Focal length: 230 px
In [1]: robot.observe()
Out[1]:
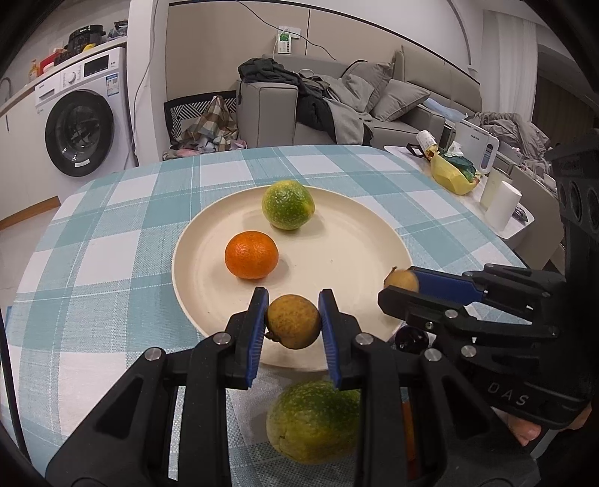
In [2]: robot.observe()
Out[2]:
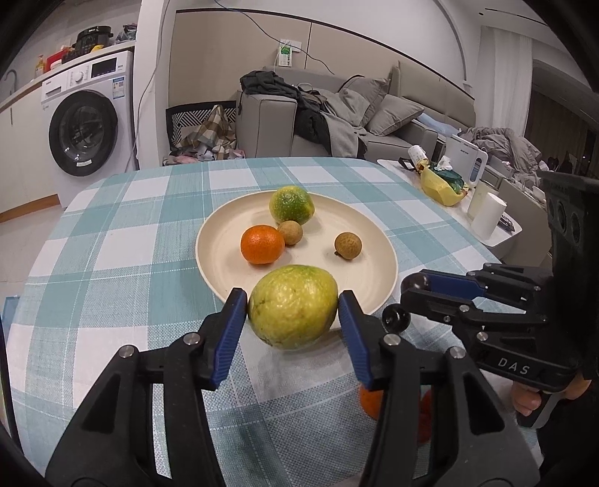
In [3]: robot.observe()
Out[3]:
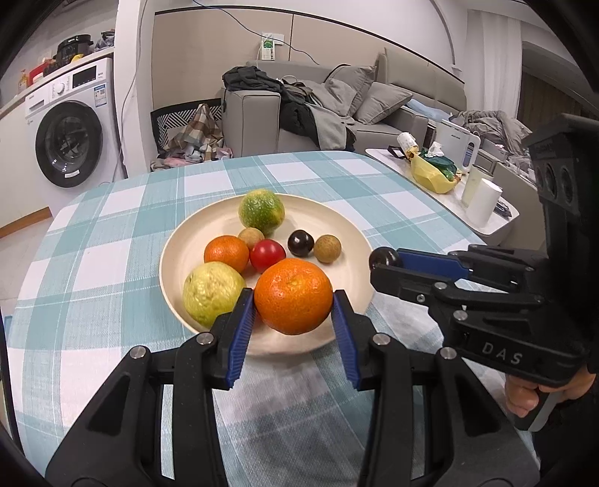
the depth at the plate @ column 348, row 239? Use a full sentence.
From where the picture was taken, the plate @ column 348, row 239 is about 261 millimetres away.
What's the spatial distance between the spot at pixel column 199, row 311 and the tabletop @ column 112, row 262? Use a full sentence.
A straight line from the spot at pixel column 199, row 311 to the tabletop @ column 112, row 262 would be 176 millimetres long.
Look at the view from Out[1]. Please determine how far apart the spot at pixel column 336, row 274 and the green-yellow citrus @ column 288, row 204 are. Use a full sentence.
The distance separating the spot at pixel column 336, row 274 and the green-yellow citrus @ column 288, row 204 is roughly 83 millimetres.
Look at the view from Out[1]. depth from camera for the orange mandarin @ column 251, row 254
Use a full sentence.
The estimated depth of the orange mandarin @ column 251, row 254 from the camera is 176 millimetres.
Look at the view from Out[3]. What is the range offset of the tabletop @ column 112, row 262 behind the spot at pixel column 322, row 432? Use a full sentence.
The depth of the tabletop @ column 112, row 262 exceeds that of the spot at pixel column 322, row 432 by 99 millimetres.
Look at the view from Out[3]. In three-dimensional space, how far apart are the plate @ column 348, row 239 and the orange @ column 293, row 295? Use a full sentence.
A straight line from the plate @ column 348, row 239 to the orange @ column 293, row 295 would be 169 millimetres long.
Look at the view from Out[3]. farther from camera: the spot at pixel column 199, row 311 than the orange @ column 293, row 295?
yes
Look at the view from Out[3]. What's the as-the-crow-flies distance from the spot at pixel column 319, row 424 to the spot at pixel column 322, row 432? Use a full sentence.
Between the spot at pixel column 319, row 424 and the spot at pixel column 322, row 432, the distance is 7 millimetres.
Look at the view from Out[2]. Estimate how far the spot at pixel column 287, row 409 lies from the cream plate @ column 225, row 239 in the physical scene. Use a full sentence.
The Euclidean distance from the cream plate @ column 225, row 239 to the spot at pixel column 287, row 409 measures 187 millimetres.
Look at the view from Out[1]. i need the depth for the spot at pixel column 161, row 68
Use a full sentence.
Seen from the camera, the spot at pixel column 161, row 68 lies at a depth of 1018 millimetres.
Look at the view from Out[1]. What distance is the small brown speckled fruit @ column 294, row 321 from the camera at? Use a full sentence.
The small brown speckled fruit @ column 294, row 321 sits 96 millimetres from the camera.
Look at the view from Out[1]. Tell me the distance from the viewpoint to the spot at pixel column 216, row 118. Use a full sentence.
The spot at pixel column 216, row 118 has a depth from the camera of 1495 millimetres.
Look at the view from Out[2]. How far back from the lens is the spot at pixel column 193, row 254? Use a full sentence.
The picture puts the spot at pixel column 193, row 254 at a depth of 240 millimetres.
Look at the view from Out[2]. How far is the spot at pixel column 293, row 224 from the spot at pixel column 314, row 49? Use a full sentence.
distance from the spot at pixel column 293, row 224 to the spot at pixel column 314, row 49 is roughly 1950 millimetres
